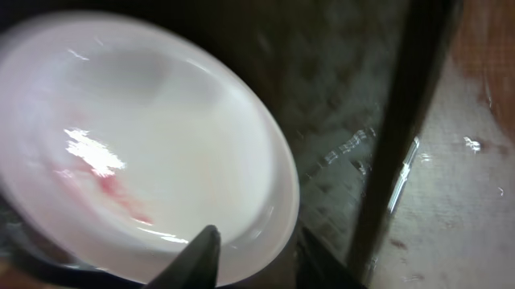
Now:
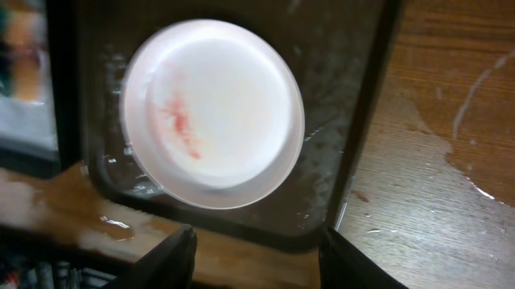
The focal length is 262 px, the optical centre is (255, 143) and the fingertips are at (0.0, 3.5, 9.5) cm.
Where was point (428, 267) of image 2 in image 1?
out of view
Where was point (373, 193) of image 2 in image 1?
[416, 237]
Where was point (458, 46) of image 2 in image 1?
out of view
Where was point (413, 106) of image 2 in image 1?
[486, 109]
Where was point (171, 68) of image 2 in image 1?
[62, 107]
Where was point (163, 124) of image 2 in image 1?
[82, 184]
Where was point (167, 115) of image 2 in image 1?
[83, 173]
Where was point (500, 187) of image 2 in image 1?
out of view
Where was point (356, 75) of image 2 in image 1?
[380, 72]
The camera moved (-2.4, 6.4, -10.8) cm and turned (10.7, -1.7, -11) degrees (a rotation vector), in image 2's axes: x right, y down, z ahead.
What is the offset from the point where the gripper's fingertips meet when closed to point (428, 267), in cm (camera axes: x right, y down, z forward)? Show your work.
Same point in image 1: out of view, so can't triangulate
Depth ~ 27.0 cm
Right of the camera ~ 18.1 cm
Down from the camera ~ 13.0 cm
From the fingertips = (right, down, depth) - fingertips = (18.1, 13.0, 27.0) - (0.0, 3.5, 9.5) = (18.1, 9.5, 17.5) cm
Would closing now pinch that exact spot? no
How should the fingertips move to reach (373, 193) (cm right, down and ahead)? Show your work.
Same point in image 1: (416, 237)
Lens distortion: small
With the camera's turn undone = (416, 237) rotated by (-10.7, 1.7, 11) degrees = (416, 334)
Shift in y = 334 - 193 = 141 px
Pixels from centre = 334 - 143 = 191 px
Depth = (focal length * move down - pixels from centre * move ahead) / shift = (262 * 6.4 - 191 * (-10.8)) / 141 = (1676.8 - (-2062.8)) / 141 = 3739.6 / 141 = 26.5 cm
Right of the camera ~ 12.1 cm
Down from the camera ~ 5.1 cm
From the fingertips = (right, down, depth) - fingertips = (12.1, 5.1, 26.5) - (0.0, 3.5, 9.5) = (12.1, 1.6, 17.0) cm
Would closing now pinch that exact spot? no
